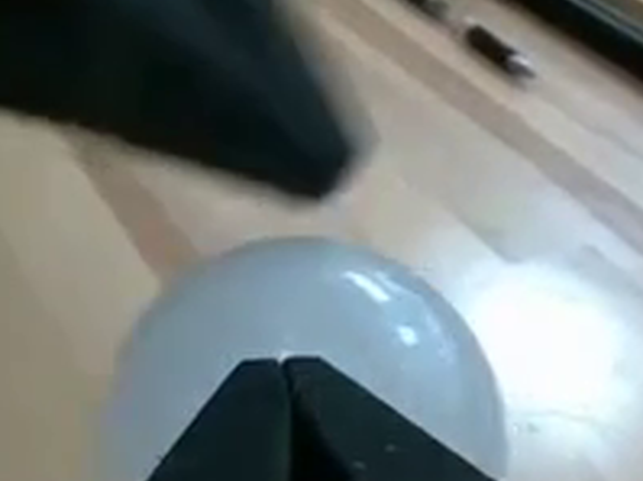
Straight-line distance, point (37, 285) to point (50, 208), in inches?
roughly 1.9 in
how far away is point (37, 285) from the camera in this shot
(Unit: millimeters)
Depth: 365 mm.
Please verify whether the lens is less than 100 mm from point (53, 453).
no
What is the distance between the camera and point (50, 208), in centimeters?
It's roughly 40.3 cm from the lens.
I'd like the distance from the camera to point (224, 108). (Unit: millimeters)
The depth is 146 mm.
